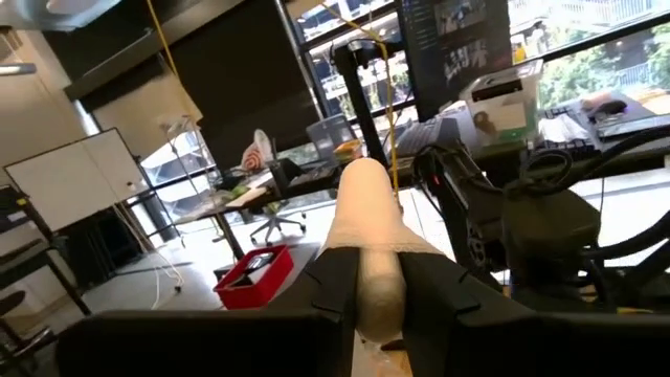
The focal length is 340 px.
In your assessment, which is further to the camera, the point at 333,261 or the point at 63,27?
the point at 63,27

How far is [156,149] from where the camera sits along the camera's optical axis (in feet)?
13.638

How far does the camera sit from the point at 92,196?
12.959 feet

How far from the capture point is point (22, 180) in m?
3.578

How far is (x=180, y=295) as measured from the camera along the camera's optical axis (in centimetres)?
316.9

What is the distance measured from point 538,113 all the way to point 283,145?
296.4cm

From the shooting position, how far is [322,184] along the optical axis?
205.4 cm

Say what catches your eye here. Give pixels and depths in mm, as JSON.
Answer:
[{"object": "roll", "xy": [369, 224], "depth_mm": 103}]

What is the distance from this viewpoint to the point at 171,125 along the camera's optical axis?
3956 millimetres

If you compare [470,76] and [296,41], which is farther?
[296,41]

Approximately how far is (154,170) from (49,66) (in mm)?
1713

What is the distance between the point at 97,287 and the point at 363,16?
4400mm

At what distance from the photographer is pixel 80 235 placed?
412.3 centimetres

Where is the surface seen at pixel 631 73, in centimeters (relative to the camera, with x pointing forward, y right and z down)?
(257.3, 225.5, -90.7)

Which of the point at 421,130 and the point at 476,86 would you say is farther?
the point at 421,130

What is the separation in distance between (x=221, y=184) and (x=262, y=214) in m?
0.789

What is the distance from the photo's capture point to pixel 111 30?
370.7 centimetres

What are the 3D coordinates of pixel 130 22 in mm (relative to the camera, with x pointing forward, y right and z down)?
(3605, -2239, -1824)
